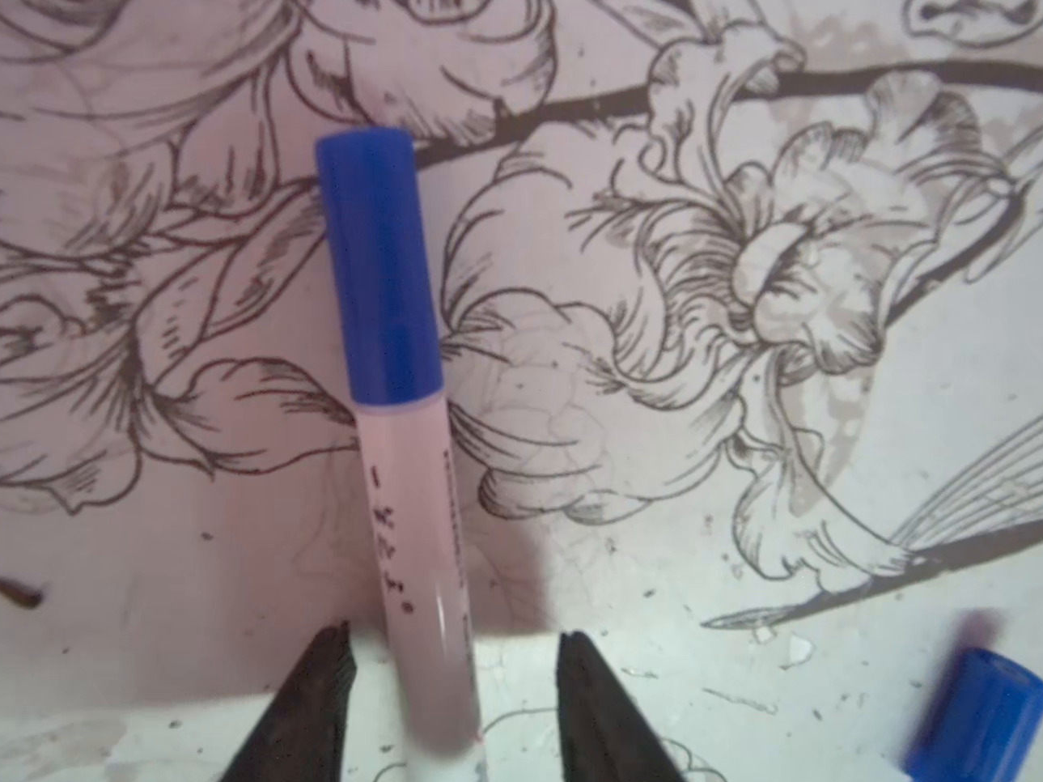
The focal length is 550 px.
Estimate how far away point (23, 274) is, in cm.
7.7
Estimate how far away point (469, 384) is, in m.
0.090
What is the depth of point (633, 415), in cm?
9.6
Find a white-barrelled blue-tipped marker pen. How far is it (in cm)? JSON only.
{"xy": [441, 738], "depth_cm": 8.8}
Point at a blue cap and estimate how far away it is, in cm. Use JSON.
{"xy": [409, 357], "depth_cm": 7.5}
